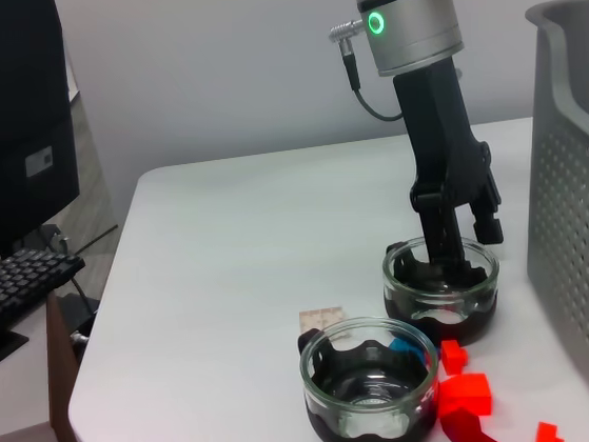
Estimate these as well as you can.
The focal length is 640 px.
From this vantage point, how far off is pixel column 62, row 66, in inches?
about 34 in
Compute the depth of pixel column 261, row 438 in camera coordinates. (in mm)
about 376 mm
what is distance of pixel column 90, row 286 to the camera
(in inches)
about 71 in
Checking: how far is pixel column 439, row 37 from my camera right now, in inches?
about 15 in
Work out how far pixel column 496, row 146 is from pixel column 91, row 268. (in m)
about 1.47 m
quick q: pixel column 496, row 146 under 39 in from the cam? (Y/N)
Y
